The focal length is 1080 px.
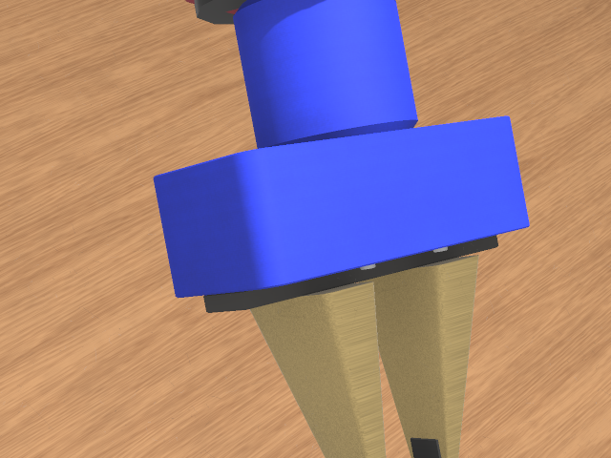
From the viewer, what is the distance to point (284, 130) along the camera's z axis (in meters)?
0.35

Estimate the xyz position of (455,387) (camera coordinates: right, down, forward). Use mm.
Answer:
(52, 55, 374)

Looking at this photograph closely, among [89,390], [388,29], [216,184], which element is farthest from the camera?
[89,390]

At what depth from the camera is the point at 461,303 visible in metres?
0.37

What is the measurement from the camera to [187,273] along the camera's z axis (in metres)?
0.34

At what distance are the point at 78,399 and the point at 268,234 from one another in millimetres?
1175

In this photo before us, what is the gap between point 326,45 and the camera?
34.2cm

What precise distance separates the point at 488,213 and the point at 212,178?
10.3 centimetres

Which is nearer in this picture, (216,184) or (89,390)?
(216,184)

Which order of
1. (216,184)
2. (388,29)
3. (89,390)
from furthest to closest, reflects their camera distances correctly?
1. (89,390)
2. (388,29)
3. (216,184)

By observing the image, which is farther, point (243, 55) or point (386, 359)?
point (386, 359)

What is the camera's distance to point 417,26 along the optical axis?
6.830ft

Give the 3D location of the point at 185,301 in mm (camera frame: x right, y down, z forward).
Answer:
(-174, 105, 1564)

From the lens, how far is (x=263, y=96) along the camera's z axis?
35.3cm

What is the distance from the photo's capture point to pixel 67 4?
190.6cm

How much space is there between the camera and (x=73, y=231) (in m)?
1.60

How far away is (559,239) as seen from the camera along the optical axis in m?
1.80

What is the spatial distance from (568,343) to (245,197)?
4.702 feet

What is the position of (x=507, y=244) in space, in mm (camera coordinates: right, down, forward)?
(333, 26, 1772)

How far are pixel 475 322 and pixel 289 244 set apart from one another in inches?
54.08

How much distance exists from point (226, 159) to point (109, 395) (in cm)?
117.5

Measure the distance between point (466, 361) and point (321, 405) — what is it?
0.06m

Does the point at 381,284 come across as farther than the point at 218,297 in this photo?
Yes
